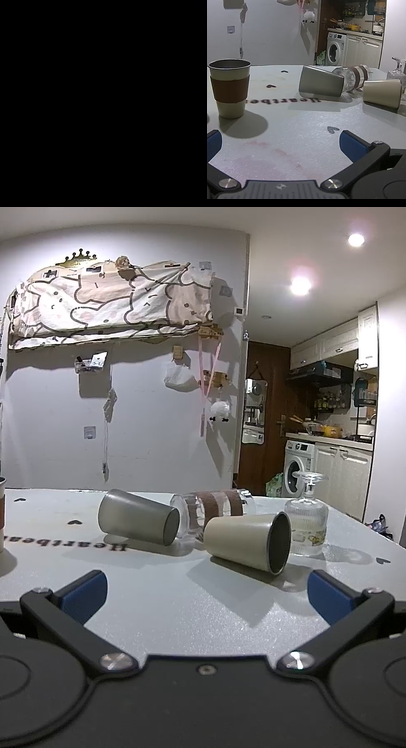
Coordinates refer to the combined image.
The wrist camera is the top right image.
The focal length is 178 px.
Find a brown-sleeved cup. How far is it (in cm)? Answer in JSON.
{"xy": [230, 88], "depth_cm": 29.9}
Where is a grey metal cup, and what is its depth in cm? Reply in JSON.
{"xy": [320, 84], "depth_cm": 44.5}
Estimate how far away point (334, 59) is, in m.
2.958
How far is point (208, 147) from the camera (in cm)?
11.2
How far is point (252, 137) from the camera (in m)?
0.279
